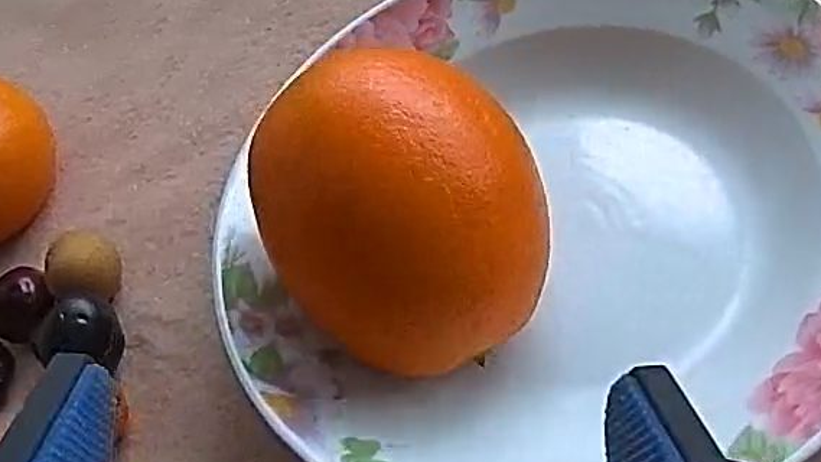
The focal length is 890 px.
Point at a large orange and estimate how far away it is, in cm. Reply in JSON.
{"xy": [398, 195], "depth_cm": 17.9}
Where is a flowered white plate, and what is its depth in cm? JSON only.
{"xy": [735, 169], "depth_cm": 22.2}
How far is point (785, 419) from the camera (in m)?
0.157
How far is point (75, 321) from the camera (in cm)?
23.8
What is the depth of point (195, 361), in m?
0.245
